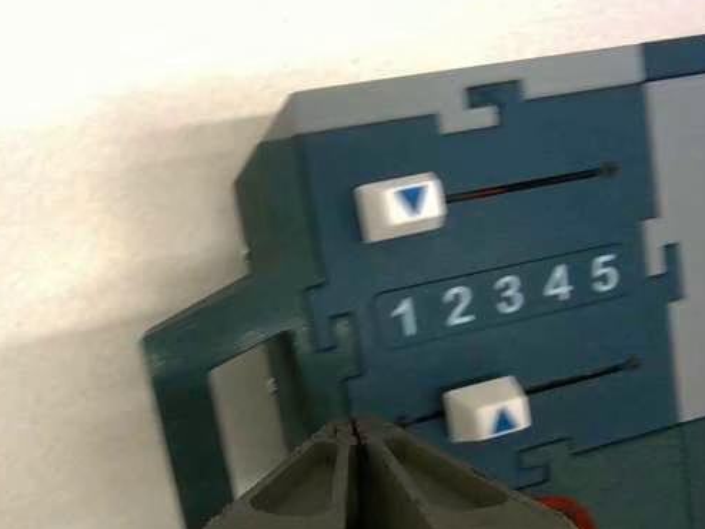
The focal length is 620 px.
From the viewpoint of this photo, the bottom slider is 6 inches away.
